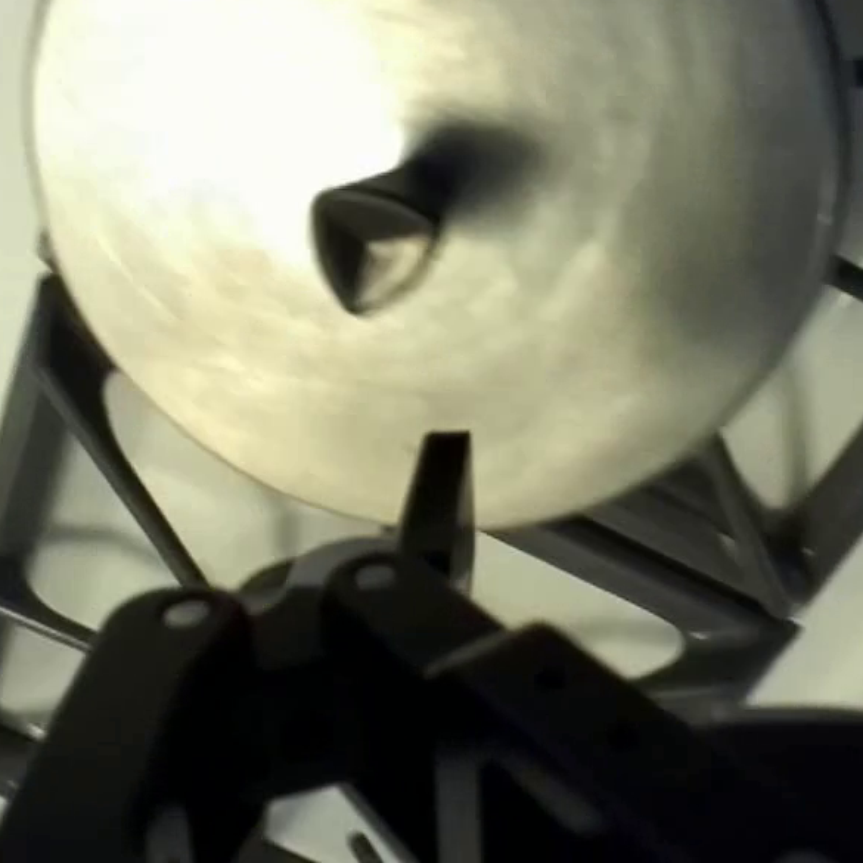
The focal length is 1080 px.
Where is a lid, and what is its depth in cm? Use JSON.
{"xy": [444, 93], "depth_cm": 19.5}
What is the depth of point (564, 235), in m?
0.203
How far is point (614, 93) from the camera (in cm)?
19.2
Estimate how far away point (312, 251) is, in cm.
20.9
